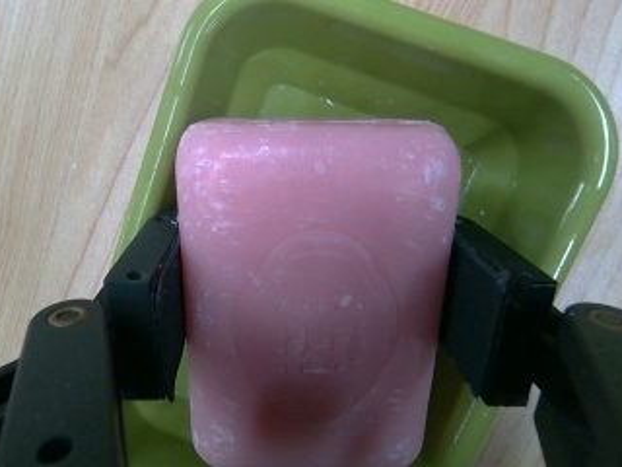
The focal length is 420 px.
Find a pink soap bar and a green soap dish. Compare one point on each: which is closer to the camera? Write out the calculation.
Pink soap bar: pixel (317, 199), depth: about 7.1 cm
Green soap dish: pixel (282, 59), depth: about 10.7 cm
Compare the depths: 7.1 < 10.7
Closer: pink soap bar
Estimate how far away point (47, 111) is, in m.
0.128
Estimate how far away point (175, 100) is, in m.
0.088
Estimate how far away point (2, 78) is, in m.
0.128
